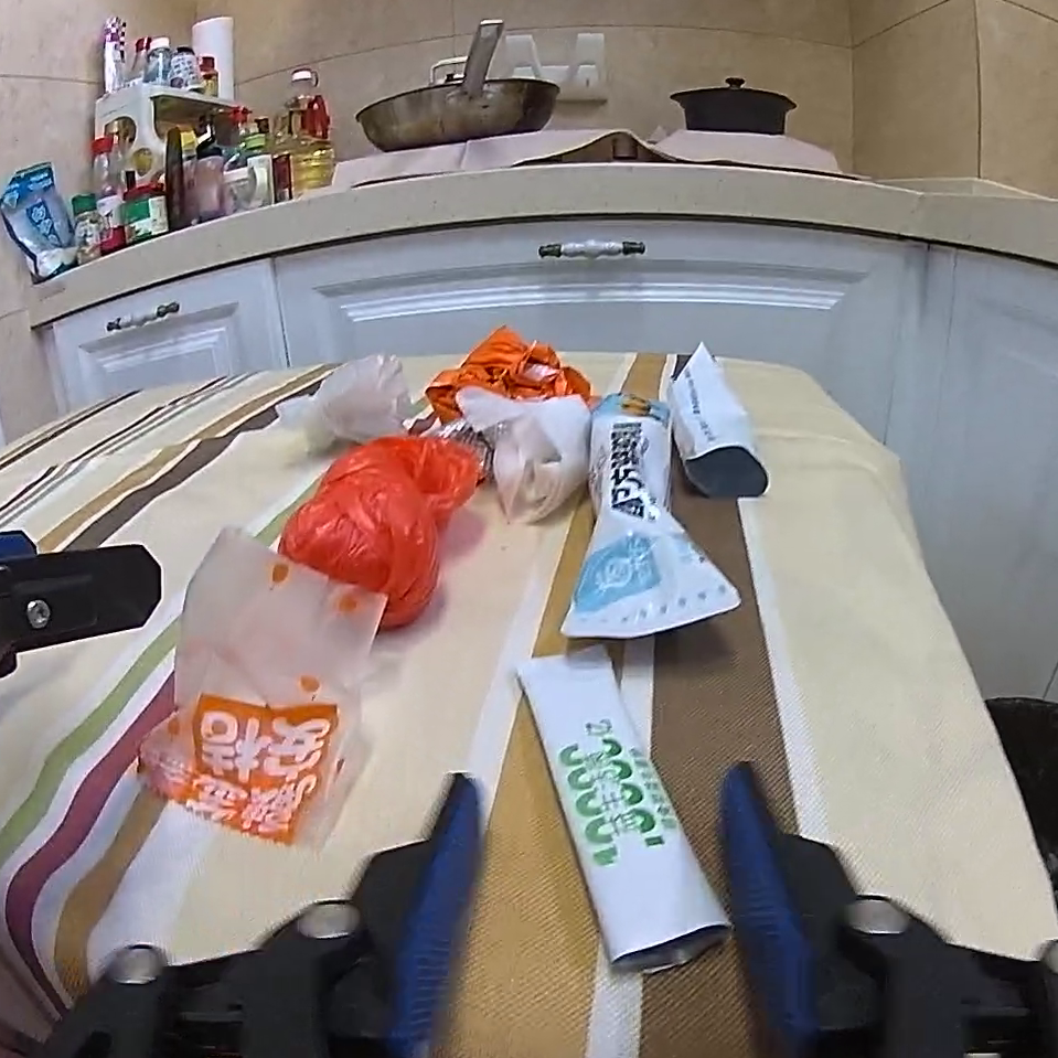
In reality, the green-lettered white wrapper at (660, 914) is 0.7 inches wide.
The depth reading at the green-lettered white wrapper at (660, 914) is 4.0 inches.
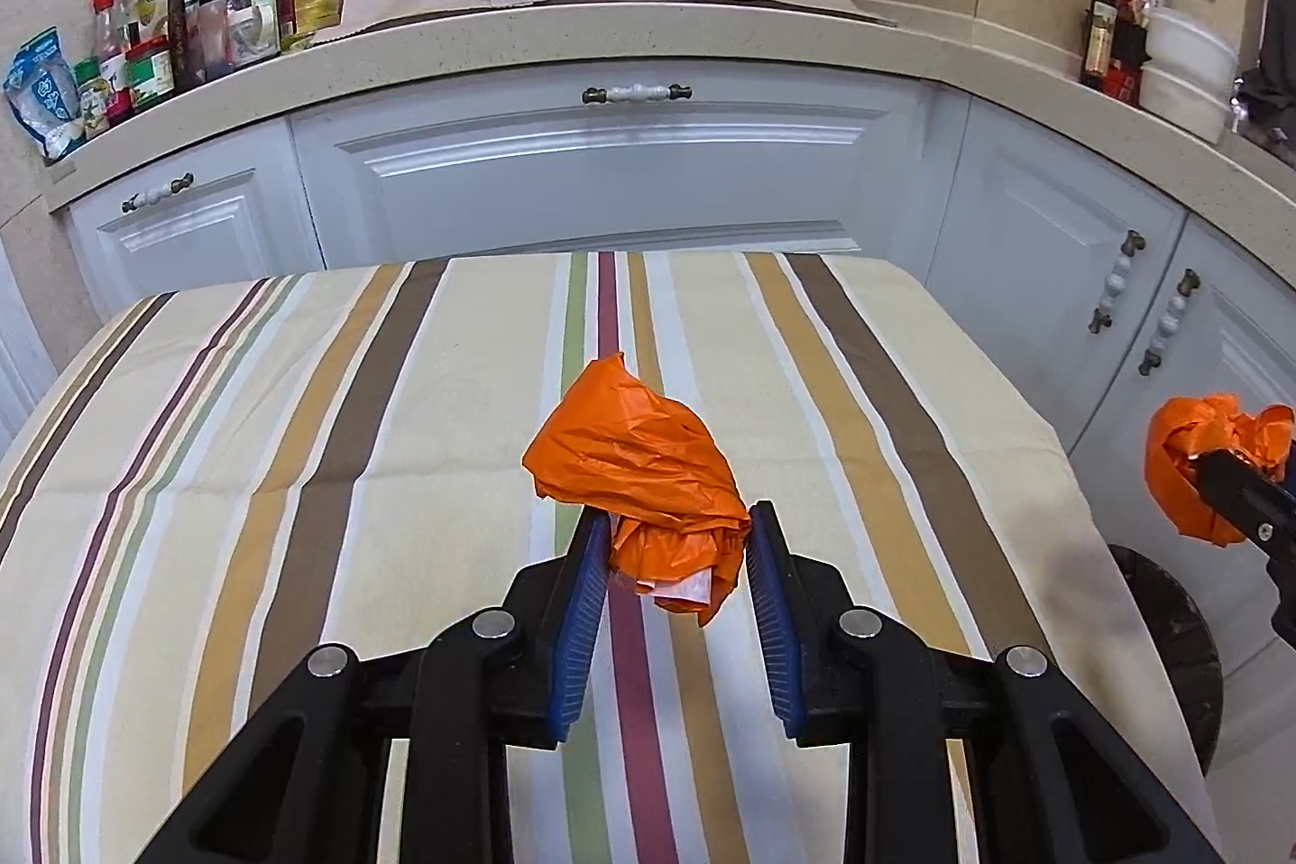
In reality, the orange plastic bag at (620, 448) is 1.2 inches wide.
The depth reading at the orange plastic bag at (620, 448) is 4.5 inches.
